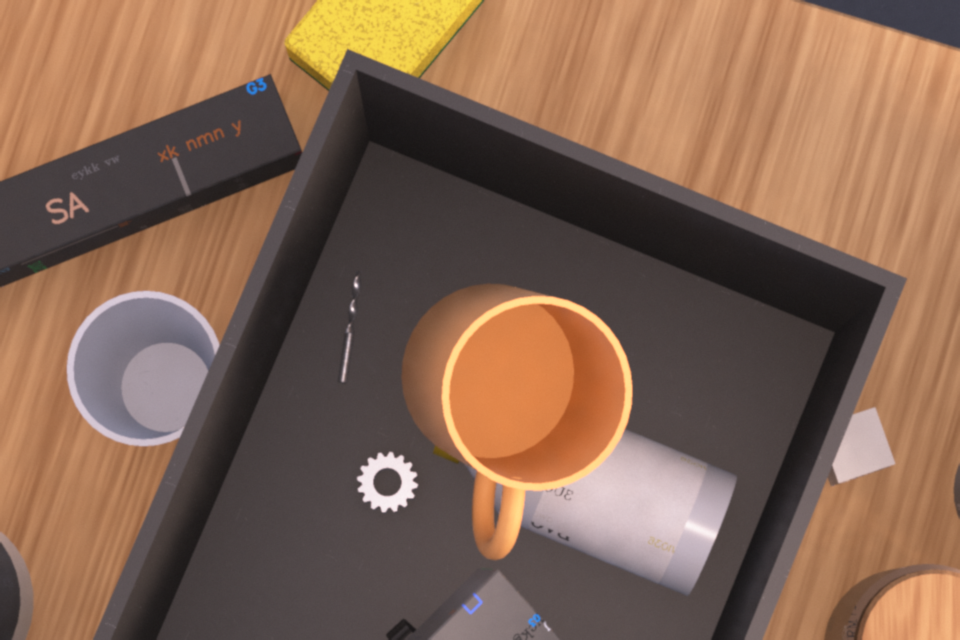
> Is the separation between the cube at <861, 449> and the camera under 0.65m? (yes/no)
no
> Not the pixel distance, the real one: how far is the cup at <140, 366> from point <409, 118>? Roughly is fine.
~0.2m
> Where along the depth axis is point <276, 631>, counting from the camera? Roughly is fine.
~1.3m
